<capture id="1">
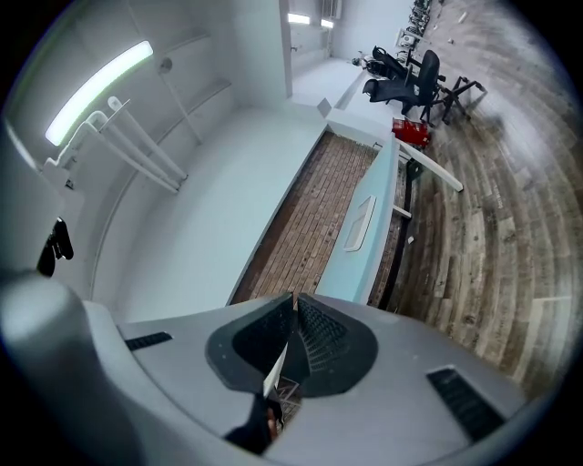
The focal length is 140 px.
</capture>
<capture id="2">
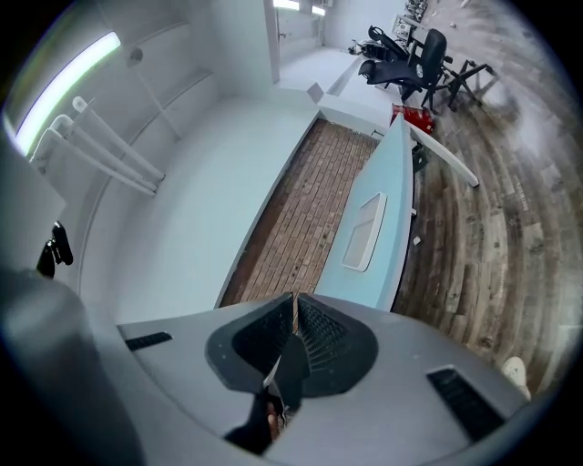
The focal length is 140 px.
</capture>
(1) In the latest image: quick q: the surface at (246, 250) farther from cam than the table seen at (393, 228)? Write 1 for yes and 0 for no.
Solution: 1
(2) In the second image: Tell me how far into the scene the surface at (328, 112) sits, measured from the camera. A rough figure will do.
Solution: 1.5 m
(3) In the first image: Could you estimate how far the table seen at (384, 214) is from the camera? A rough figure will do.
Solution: 0.6 m
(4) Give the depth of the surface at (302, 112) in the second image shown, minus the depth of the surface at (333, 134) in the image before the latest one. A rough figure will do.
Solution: -0.4 m
